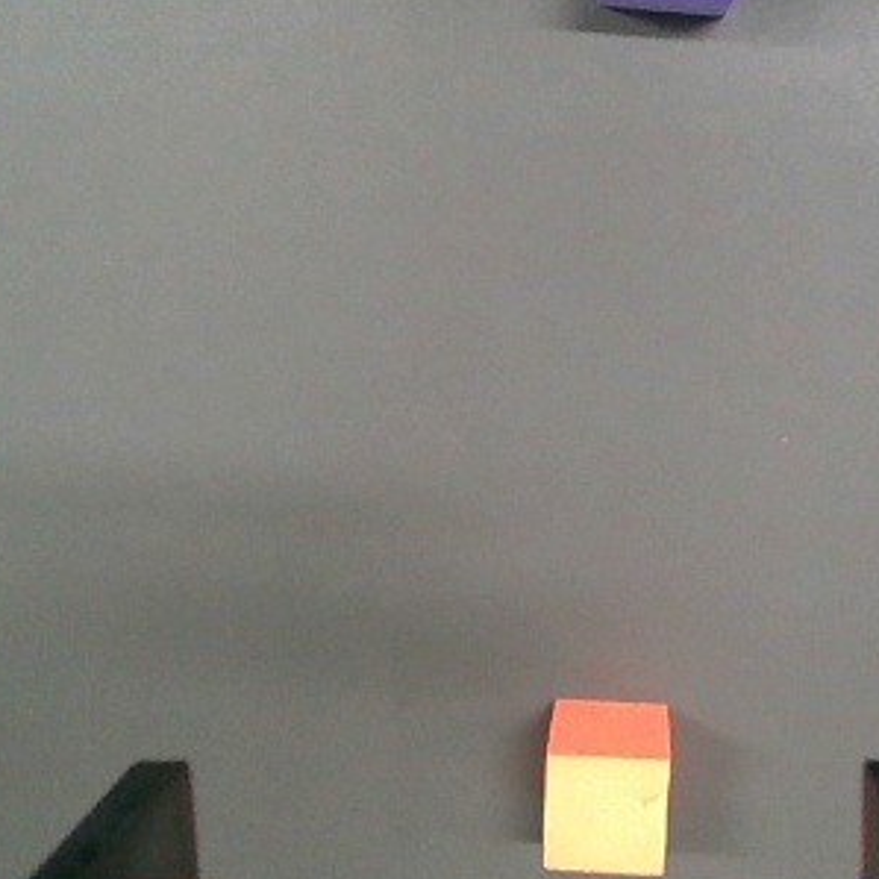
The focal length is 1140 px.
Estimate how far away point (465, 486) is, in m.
0.587
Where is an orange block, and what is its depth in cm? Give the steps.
Position in the image: (610, 748)
Edges: (603, 871), (611, 703)
Apparent size = sqrt((611 - 603)^2 + (871 - 703)^2) = 168 px
Actual size: about 8.1 cm
Depth = focal length * actual size / apparent size = 1140 * 8.1 / 168 = 55.0 cm
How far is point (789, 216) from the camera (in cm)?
55.5
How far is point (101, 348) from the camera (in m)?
0.584
